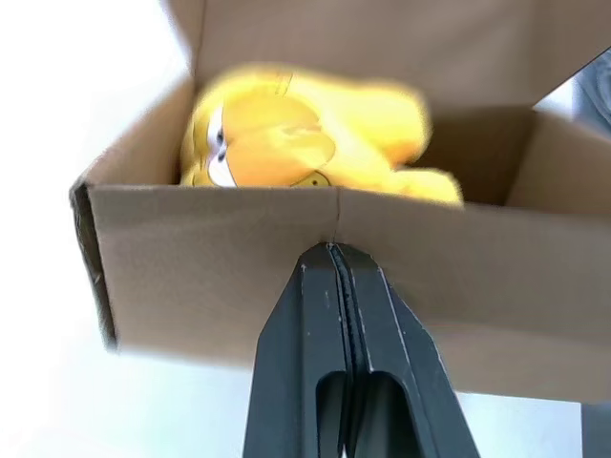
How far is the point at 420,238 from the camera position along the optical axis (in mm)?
89

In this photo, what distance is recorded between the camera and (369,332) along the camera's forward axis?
0.064 meters

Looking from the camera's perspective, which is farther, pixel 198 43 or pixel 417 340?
pixel 198 43

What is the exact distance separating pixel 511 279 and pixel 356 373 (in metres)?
0.055

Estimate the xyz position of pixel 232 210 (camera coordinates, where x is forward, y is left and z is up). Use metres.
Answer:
(0.089, 0.017, 0.005)

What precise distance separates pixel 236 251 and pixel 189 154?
68 mm

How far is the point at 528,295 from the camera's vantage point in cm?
9.5

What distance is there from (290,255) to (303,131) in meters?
0.049

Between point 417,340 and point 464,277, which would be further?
point 464,277

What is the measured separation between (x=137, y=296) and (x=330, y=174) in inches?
2.65

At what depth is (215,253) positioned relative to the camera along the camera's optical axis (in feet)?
0.313

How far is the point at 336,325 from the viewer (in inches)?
2.55

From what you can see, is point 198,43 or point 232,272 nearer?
point 232,272

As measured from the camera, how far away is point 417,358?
0.201 ft

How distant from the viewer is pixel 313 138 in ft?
0.406

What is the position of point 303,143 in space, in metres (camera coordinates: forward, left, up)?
(0.122, 0.000, 0.028)

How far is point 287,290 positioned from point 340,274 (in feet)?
0.039

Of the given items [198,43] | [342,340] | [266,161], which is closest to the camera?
[342,340]

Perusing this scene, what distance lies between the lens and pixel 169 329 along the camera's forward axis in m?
0.114

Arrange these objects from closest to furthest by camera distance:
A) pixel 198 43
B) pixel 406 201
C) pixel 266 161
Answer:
pixel 406 201, pixel 266 161, pixel 198 43

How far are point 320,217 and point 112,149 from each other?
6.2 cm

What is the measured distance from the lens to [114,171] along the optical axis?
99mm

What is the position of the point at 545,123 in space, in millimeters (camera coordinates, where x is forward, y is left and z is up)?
(182, -117, 52)
